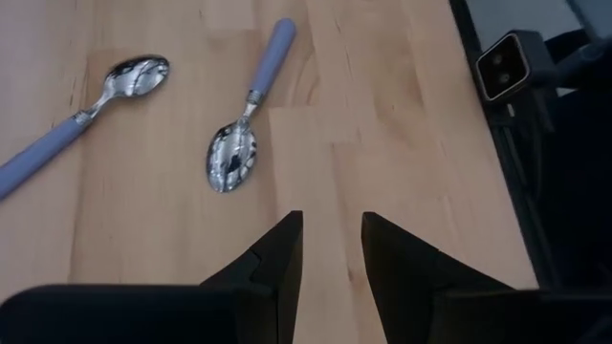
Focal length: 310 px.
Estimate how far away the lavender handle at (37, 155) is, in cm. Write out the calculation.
Actual size ≈ 1.6 cm
Edges: (29, 146), (44, 164)
Apparent size = √((44 − 29)² + (164 − 146)²) = 23 px
Distance from the camera = focal length × actual size / apparent size = 310 × 1.6 / 23 = 21.6 cm
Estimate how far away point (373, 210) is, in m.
0.245
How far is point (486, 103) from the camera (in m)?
0.285
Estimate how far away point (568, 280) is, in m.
0.253
